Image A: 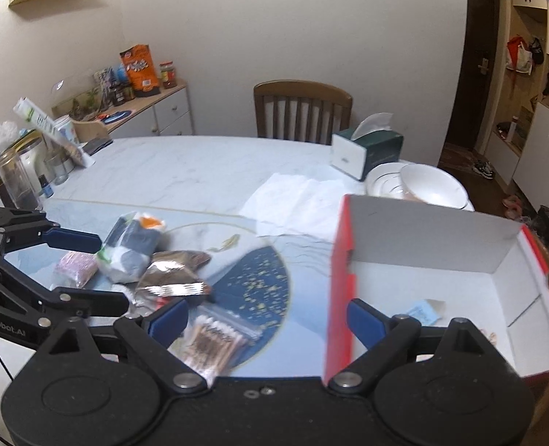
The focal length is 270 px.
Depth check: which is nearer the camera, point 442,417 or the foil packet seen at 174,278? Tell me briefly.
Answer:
Point 442,417, by the look of it.
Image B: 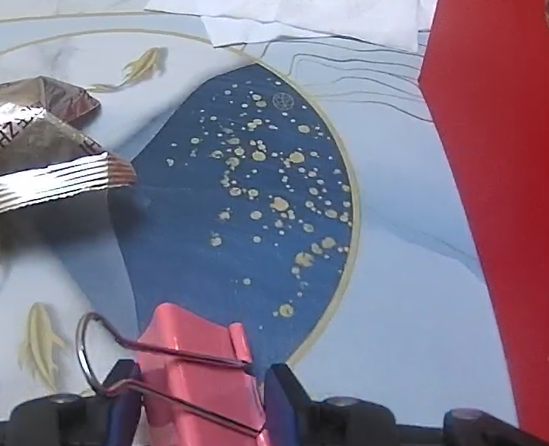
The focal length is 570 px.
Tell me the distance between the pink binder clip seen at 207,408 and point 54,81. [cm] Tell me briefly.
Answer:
Close to 16.3cm.
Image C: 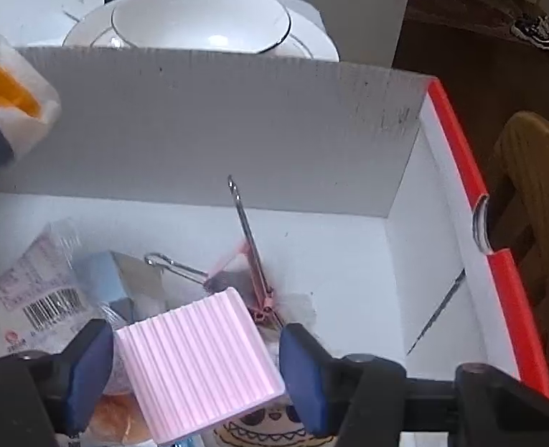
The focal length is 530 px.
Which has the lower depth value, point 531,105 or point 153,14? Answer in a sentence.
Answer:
That's point 153,14.
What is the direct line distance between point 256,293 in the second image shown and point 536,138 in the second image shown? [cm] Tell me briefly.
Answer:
Approximately 11.5cm.
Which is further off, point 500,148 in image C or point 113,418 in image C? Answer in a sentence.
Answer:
Point 500,148 in image C is more distant.
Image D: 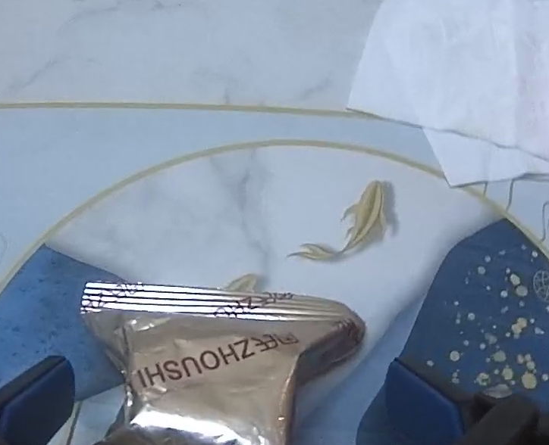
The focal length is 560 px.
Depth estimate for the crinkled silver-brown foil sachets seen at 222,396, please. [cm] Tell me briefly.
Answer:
Roughly 12.4cm from the viewpoint.
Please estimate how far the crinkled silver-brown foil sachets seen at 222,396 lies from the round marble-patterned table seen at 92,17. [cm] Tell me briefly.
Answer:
Straight line: 27.1cm.
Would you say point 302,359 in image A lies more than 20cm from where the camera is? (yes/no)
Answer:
Yes.
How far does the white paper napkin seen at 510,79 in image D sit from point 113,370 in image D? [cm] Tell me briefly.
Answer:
Around 23.7cm.
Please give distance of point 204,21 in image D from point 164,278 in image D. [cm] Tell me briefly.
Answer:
Around 16.8cm.
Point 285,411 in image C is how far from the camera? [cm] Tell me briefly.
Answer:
About 21.3cm.
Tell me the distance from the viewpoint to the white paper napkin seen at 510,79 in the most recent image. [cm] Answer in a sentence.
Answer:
The depth is 27.4cm.
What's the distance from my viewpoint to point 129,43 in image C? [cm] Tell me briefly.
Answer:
Somewhere near 30.2cm.
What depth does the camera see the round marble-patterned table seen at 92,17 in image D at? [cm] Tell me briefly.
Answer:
Depth: 31.6cm.
